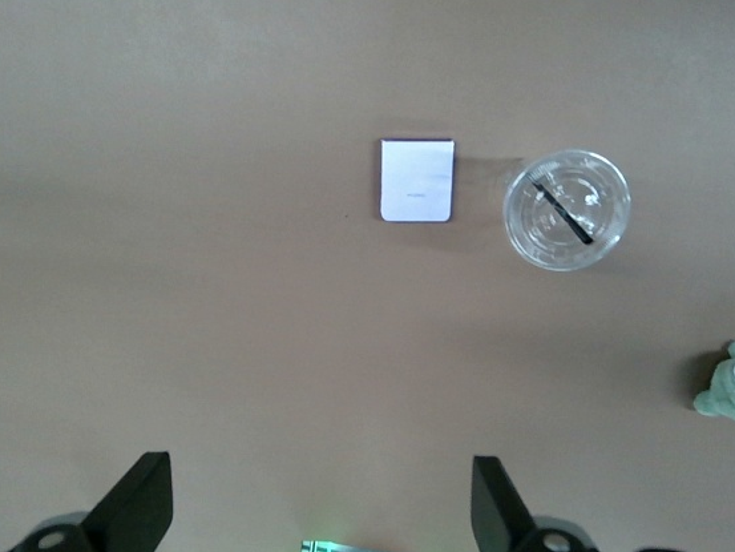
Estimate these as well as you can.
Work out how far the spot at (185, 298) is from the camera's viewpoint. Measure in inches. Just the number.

24.3

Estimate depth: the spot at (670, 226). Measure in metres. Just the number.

0.551

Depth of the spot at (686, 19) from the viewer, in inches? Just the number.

19.4

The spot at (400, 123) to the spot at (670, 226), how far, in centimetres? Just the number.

30.9

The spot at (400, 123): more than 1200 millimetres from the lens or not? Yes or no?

No.

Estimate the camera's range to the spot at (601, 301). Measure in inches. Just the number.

22.9

